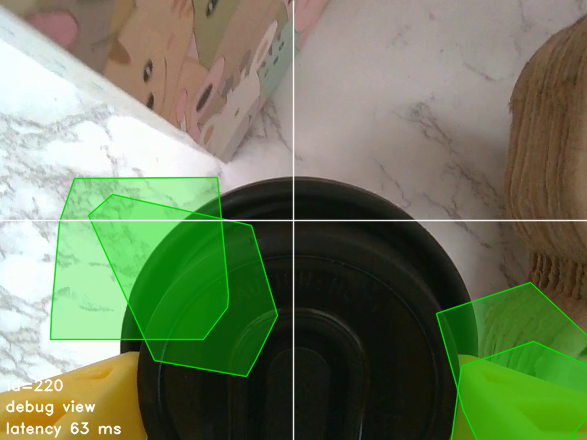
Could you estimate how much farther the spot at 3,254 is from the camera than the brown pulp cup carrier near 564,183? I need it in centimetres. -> The spot at 3,254 is 7.4 cm farther back.
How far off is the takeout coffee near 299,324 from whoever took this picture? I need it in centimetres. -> The camera is 7.8 cm from the takeout coffee near 299,324.
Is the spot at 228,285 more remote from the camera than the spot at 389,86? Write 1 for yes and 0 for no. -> 0
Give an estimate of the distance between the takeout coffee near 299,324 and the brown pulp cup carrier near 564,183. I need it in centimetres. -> They're about 10.9 cm apart.
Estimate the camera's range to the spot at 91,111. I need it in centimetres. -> 20.2 cm.
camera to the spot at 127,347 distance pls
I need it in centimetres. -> About 9.5 cm.
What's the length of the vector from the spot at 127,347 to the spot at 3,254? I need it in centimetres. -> 15.6 cm
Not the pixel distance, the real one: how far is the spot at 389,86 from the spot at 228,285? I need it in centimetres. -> I get 16.4 cm.
